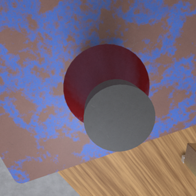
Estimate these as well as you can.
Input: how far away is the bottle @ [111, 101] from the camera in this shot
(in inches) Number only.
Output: 2.7
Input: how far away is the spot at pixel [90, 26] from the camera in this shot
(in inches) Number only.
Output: 9.4
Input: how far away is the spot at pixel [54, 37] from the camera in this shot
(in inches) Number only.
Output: 9.5
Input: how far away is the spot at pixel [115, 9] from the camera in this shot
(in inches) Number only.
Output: 9.2
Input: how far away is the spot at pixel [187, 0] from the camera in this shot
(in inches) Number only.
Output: 9.3
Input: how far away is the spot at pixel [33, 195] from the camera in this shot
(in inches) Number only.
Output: 49.8
